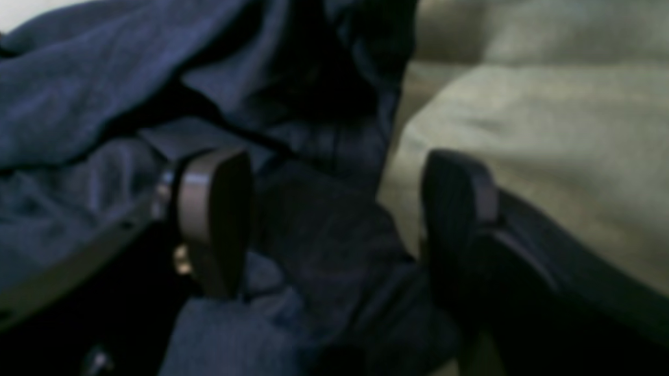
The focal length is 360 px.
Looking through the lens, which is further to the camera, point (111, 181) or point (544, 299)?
point (111, 181)

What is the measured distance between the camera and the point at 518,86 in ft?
0.368

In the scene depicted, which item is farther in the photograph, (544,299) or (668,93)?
(668,93)

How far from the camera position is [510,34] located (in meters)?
0.113

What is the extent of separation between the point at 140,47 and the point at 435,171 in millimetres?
100

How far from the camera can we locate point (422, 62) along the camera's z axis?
0.123 m

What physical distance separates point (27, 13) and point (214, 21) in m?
0.171

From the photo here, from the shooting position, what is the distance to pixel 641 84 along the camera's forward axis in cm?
10.2

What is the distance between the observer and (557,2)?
0.359 feet

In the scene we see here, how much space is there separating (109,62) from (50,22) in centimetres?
8.5

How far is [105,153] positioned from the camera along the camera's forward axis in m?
0.131

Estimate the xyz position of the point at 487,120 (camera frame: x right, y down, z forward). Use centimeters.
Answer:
(4.9, -2.2, 11.5)

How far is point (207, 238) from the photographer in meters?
0.079

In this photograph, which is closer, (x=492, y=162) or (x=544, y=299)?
(x=544, y=299)

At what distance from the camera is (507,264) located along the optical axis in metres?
0.070

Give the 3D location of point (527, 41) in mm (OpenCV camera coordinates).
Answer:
(60, -46, 112)

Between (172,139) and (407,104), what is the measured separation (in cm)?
8.2

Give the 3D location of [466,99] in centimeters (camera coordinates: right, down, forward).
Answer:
(4.3, -2.9, 11.7)

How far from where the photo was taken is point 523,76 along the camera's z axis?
11.2 cm

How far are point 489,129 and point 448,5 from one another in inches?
1.74

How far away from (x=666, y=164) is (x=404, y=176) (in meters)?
0.074
